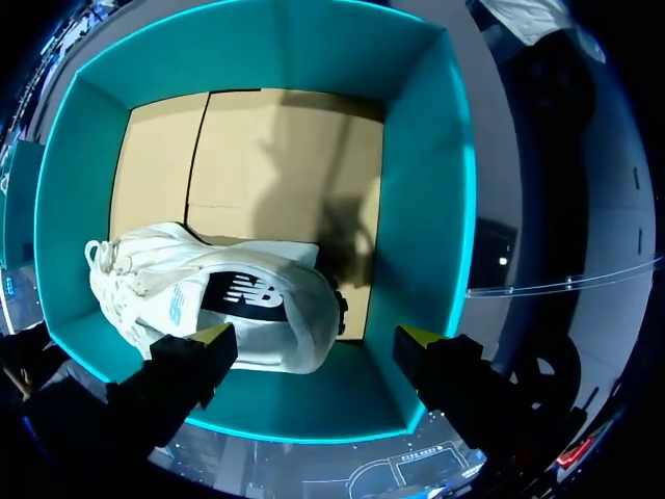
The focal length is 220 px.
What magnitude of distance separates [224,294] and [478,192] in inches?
13.13

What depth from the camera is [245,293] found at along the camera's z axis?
179mm

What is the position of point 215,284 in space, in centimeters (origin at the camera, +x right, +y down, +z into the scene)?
(-9.8, 3.2, 17.7)

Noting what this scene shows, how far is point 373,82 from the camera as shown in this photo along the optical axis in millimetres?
175

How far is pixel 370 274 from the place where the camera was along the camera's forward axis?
0.768ft

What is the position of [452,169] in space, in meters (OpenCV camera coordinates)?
(0.073, -0.046, 0.107)

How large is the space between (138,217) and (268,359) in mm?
234

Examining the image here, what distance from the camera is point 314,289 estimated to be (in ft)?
0.447

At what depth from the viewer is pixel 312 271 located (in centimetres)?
15.9

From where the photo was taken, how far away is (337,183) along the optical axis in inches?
8.72

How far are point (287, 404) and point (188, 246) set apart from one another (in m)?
0.143

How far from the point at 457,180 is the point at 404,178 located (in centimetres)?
7.2

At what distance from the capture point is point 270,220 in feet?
0.717

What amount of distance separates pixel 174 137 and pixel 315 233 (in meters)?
0.212

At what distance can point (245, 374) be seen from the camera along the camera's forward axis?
16.0 centimetres

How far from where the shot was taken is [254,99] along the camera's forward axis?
0.201m

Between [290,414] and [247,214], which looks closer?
[290,414]

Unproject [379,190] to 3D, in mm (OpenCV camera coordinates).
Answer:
(58, -63, 227)

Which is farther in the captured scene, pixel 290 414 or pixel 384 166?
pixel 384 166

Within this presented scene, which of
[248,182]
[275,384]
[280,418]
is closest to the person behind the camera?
[280,418]

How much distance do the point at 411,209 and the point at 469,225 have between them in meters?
0.063

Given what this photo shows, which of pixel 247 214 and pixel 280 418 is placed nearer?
pixel 280 418

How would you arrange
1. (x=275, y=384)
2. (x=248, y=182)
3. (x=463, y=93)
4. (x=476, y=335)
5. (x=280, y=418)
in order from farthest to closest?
(x=476, y=335), (x=248, y=182), (x=275, y=384), (x=280, y=418), (x=463, y=93)
